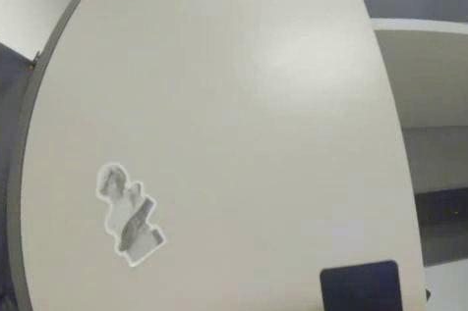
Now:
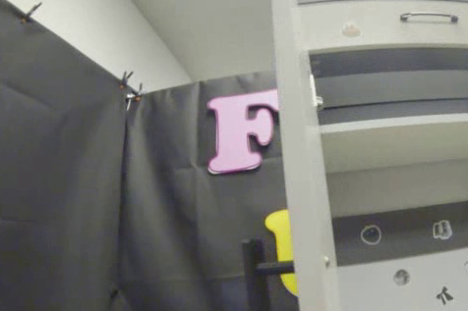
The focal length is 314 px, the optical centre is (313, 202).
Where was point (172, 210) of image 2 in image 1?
hidden
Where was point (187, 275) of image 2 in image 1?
hidden
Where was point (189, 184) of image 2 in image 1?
hidden
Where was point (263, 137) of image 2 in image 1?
hidden
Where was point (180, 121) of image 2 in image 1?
hidden
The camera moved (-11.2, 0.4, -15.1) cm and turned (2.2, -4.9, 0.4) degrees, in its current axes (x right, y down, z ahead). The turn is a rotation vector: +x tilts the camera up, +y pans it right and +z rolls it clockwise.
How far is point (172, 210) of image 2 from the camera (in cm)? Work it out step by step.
Match in image 1: hidden, so can't triangulate
Estimated depth ≈ 55.2 cm
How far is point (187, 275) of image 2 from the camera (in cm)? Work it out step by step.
Match in image 1: hidden, so can't triangulate
Estimated depth ≈ 53.8 cm
